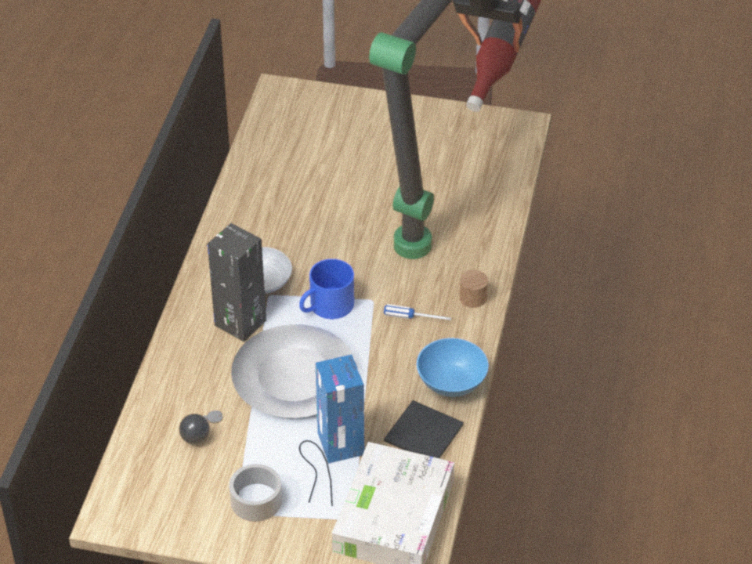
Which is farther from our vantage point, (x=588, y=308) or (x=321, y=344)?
(x=588, y=308)

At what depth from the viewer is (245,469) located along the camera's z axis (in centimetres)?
321.7

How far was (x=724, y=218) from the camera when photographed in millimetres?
4856

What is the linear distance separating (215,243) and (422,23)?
0.554m

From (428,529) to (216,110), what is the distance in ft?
4.411

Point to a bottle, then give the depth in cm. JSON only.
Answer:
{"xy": [499, 52], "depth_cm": 371.6}

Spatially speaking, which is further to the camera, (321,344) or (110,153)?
(110,153)

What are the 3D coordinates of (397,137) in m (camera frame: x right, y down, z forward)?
(0.040, -0.268, 3.388)

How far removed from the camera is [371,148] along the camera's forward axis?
3.893 metres

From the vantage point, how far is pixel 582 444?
4.311m

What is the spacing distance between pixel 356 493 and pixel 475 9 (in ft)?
3.411

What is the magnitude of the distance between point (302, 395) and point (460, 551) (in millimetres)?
864

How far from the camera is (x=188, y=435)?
3283mm

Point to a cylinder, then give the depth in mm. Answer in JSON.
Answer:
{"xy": [473, 288], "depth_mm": 3529}

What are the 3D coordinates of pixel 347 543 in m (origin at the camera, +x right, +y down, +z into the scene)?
(-0.049, 0.447, 3.118)

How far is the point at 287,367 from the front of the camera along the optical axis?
3444mm

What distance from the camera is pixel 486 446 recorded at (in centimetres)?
430.7

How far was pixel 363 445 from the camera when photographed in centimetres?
327.8

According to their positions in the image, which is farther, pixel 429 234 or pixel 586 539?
pixel 586 539
